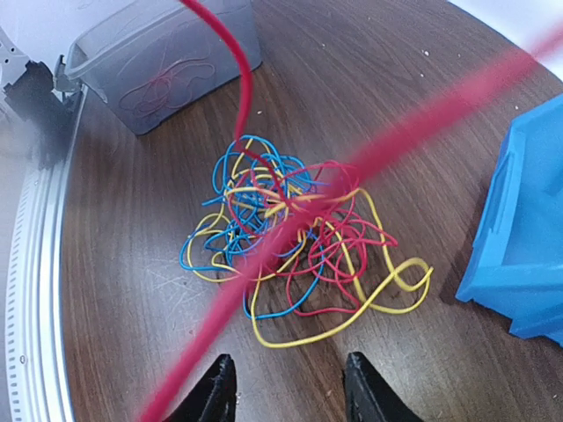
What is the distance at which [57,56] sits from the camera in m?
0.474

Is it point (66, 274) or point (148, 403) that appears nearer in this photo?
point (148, 403)

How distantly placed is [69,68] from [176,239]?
0.225m

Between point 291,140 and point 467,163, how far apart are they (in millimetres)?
174

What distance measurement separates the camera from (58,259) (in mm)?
283

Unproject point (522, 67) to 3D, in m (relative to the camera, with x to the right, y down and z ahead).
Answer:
(0.330, -0.198, 0.291)

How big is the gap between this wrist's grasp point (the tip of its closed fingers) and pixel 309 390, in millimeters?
116

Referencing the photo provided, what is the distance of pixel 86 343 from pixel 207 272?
15.1 centimetres

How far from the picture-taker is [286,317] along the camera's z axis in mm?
211

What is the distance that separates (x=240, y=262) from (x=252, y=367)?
0.085 metres

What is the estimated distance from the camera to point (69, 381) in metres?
0.209

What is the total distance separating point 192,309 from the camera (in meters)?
0.228

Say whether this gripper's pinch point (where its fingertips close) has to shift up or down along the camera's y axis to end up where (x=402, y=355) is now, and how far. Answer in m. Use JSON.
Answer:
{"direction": "down", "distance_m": 0.048}

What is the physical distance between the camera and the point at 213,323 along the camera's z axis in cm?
21.9

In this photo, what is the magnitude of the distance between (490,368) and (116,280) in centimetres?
33.1

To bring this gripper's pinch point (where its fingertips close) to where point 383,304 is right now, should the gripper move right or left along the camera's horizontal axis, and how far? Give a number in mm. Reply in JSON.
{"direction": "right", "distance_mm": 70}

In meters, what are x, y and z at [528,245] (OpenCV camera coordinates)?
(0.203, 0.031, 0.192)

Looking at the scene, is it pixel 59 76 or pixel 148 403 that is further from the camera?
pixel 59 76

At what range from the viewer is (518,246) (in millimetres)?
194

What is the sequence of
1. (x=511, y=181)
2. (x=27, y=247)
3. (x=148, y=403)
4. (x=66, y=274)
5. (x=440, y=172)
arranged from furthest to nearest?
(x=27, y=247) → (x=66, y=274) → (x=440, y=172) → (x=148, y=403) → (x=511, y=181)

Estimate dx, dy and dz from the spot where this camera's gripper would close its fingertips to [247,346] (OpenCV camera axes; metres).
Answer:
(-0.030, 0.048, 0.113)

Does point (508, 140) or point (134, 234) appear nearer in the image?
point (508, 140)

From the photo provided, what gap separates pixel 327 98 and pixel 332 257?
18.3 cm

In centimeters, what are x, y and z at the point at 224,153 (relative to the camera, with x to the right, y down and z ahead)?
(-6.3, -5.8, 30.2)

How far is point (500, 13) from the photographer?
0.335m

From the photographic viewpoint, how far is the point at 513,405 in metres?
0.139

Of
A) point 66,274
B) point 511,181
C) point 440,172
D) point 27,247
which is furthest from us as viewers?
point 27,247
